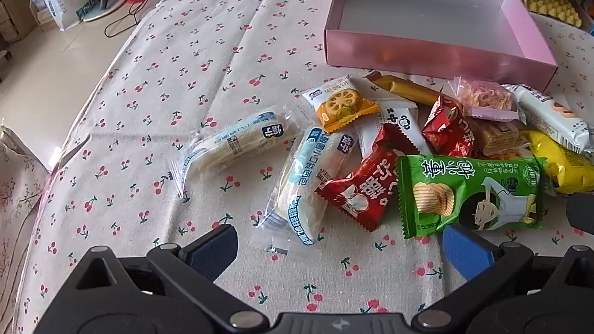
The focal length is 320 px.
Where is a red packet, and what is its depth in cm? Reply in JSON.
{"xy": [362, 194], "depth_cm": 21.1}
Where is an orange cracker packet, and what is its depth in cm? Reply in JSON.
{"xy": [336, 101], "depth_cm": 26.3}
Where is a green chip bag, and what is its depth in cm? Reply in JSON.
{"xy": [476, 194], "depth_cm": 18.9}
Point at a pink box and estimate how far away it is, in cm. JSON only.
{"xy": [402, 18], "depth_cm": 37.4}
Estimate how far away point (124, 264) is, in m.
0.080
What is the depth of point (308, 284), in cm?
20.0
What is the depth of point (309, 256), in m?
0.211
